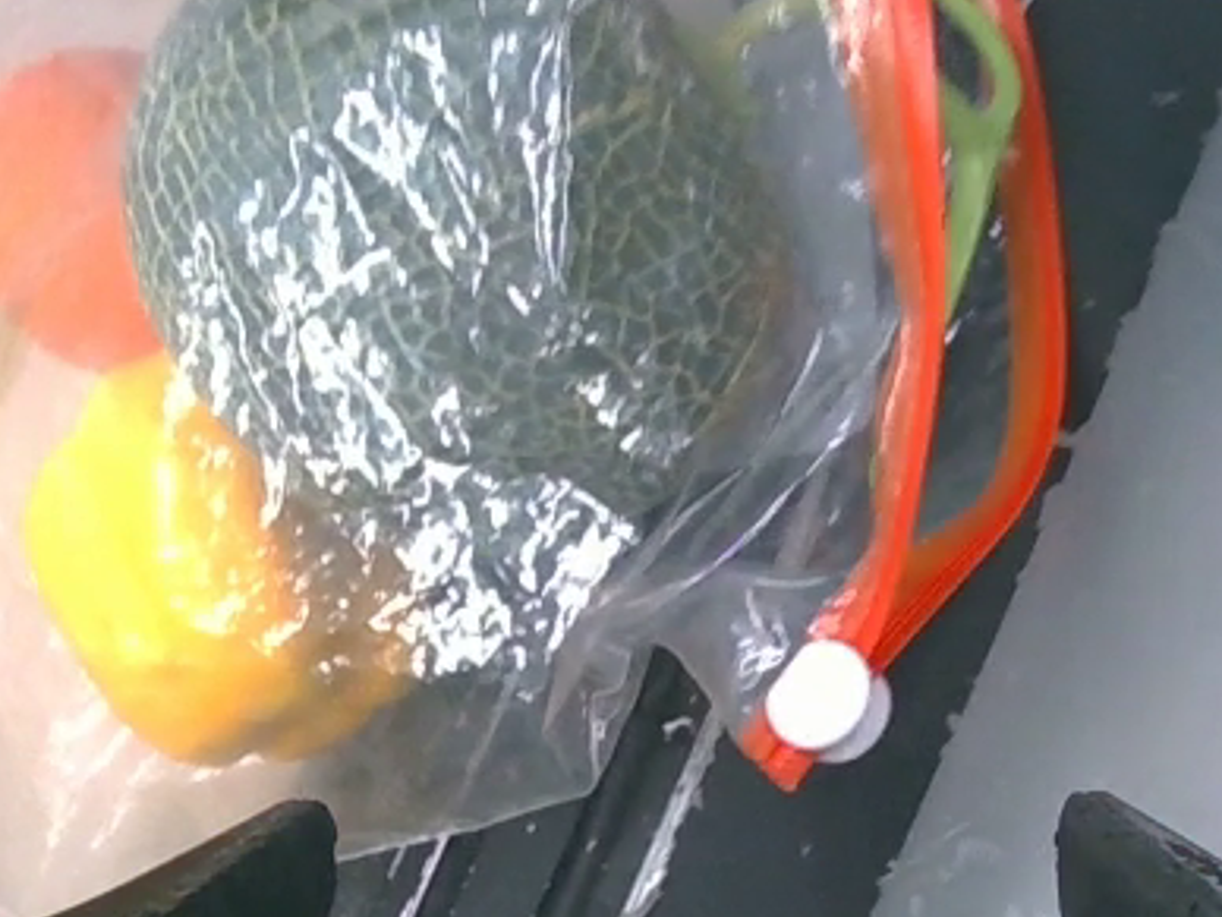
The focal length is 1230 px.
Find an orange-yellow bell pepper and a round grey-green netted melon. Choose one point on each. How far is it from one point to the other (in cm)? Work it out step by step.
Orange-yellow bell pepper: pixel (159, 562), depth ≈ 24.0 cm
Round grey-green netted melon: pixel (451, 222), depth ≈ 18.0 cm
Gap across the image ≈ 8.7 cm
Depth gap = 24.0 - 18.0 = 6.0 cm
Total distance = √(gap across the image² + depth gap²) = √(8.7² + 6.0²) = 10.6 cm
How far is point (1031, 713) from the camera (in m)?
0.24
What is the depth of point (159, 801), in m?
0.31
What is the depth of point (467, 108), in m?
0.18
